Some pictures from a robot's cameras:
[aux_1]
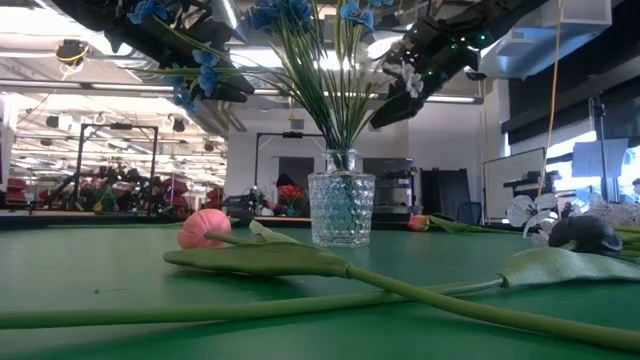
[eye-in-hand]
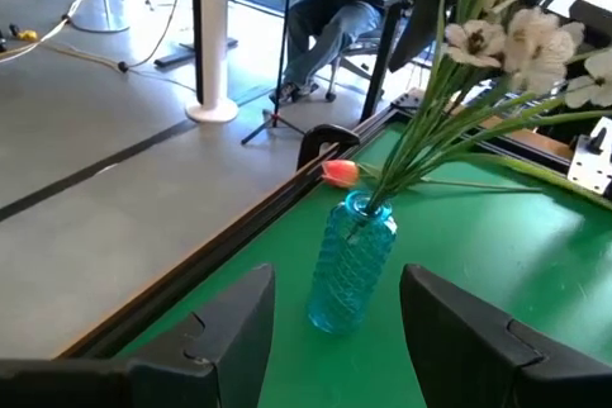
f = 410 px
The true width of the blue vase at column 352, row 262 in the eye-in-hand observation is 5.2 centimetres.
